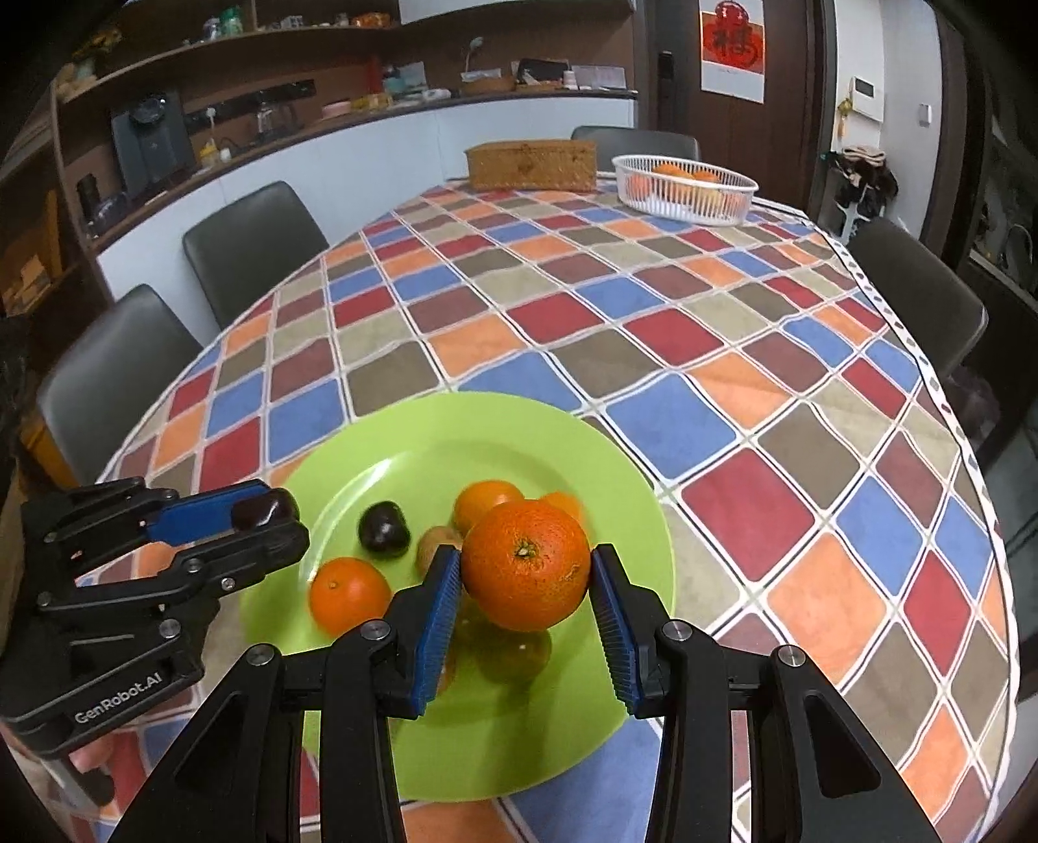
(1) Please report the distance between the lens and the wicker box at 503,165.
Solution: Approx. 63.5 cm.
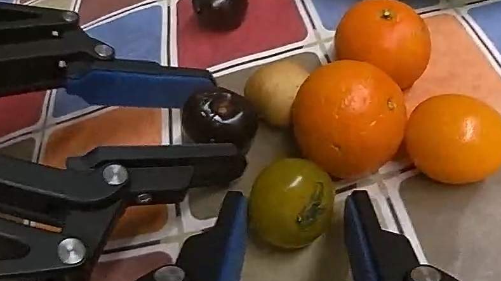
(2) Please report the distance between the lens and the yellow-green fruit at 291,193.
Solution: Approx. 11.2 cm.
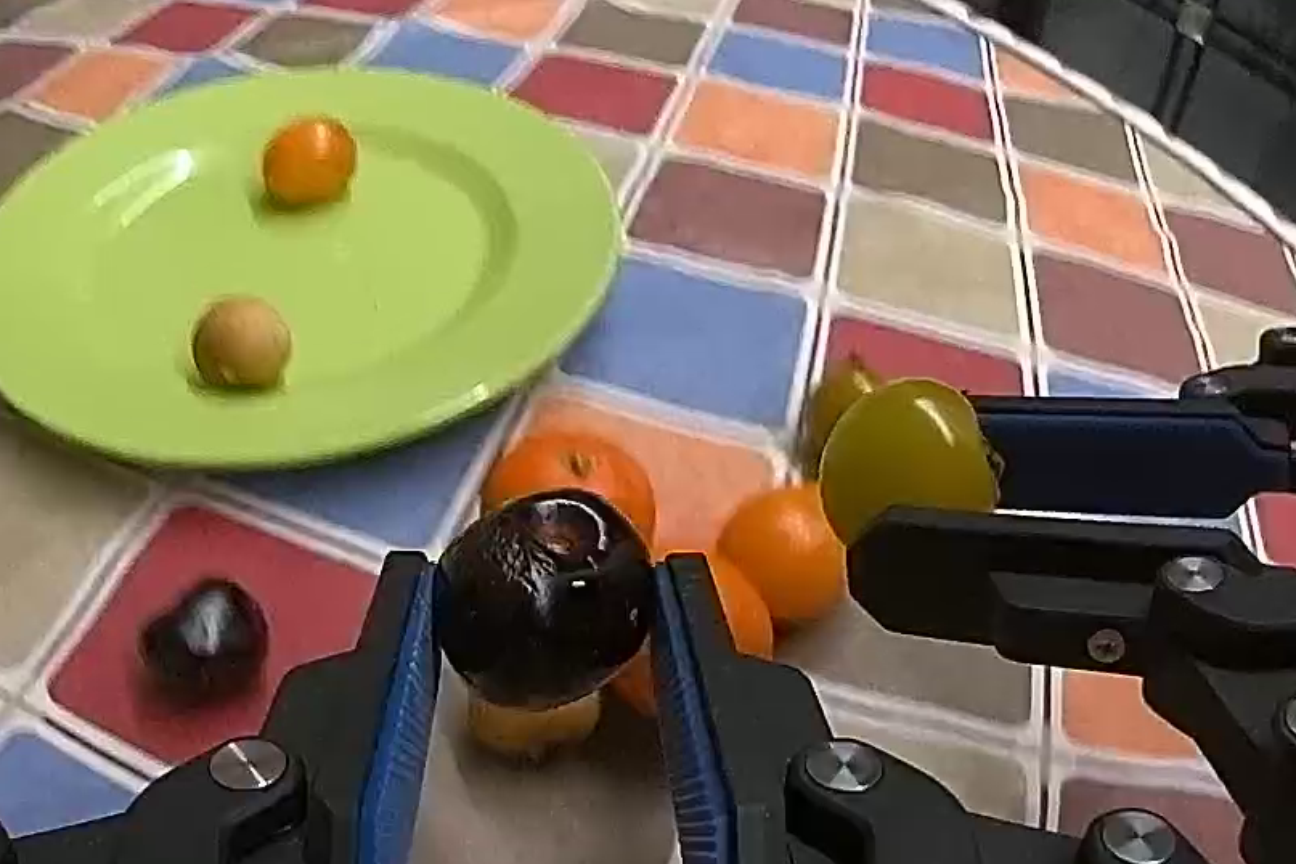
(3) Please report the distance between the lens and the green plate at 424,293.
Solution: Approx. 30.9 cm.
